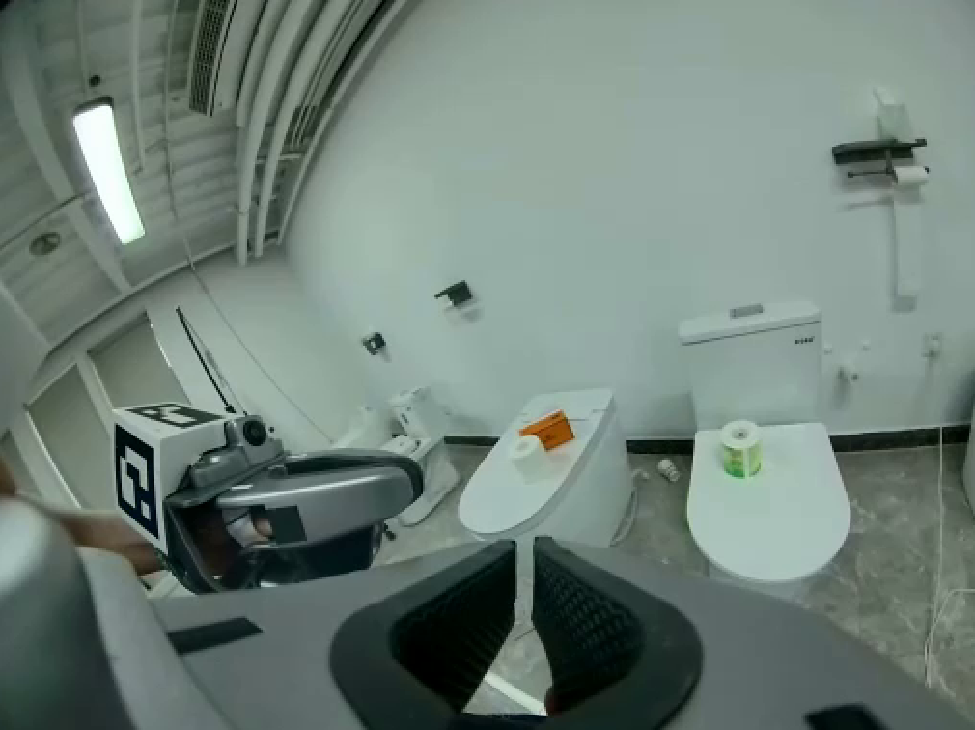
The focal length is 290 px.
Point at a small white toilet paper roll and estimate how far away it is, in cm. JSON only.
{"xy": [529, 456], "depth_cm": 81.9}
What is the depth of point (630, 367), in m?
1.24
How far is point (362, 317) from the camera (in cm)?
220.5
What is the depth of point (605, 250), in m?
1.03
